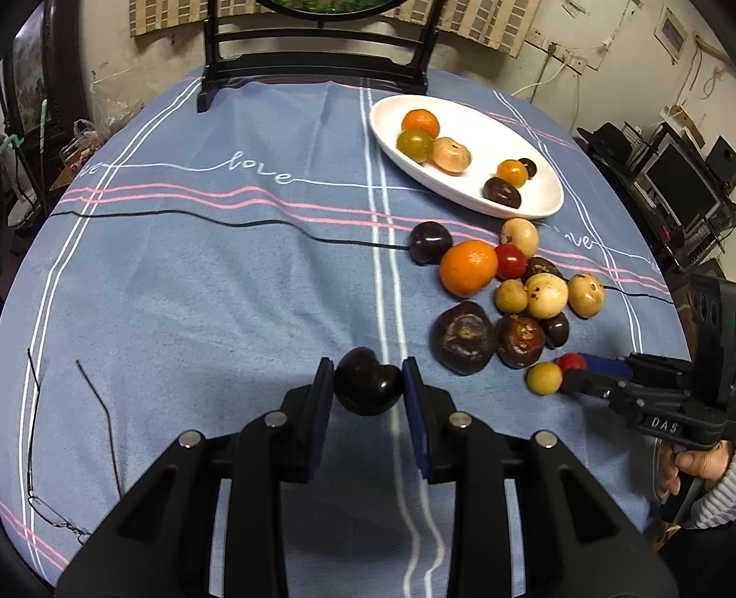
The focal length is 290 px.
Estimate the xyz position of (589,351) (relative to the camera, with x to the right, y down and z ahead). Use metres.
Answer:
(0.211, 0.052, 0.213)

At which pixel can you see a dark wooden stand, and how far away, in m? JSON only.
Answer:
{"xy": [315, 54], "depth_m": 0.328}

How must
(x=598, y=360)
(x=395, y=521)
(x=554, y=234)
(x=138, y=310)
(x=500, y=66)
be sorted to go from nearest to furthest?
(x=395, y=521) → (x=138, y=310) → (x=598, y=360) → (x=554, y=234) → (x=500, y=66)

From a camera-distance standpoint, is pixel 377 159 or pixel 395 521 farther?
pixel 377 159

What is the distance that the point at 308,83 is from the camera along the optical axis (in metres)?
0.366

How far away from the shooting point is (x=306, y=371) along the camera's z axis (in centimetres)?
16.6

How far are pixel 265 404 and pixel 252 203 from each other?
0.158 m

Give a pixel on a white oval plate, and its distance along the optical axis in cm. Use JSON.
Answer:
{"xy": [461, 200], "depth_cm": 24.2}

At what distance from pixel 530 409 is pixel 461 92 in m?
0.562

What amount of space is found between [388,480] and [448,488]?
38 millimetres

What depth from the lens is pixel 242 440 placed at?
67 mm

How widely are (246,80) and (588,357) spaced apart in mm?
599

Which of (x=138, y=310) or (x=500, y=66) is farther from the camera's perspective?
(x=500, y=66)

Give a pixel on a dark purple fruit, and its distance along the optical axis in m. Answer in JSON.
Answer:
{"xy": [367, 388], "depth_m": 0.115}

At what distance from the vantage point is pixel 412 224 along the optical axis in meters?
0.245

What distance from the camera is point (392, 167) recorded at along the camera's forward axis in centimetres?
27.7

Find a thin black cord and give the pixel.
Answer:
(238, 224)

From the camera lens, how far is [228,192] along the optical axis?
0.218 meters

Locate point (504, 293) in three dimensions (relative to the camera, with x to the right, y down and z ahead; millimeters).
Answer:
(107, -4, 209)

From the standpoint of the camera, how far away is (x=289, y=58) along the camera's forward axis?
32.6cm

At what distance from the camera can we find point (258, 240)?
20.2 centimetres
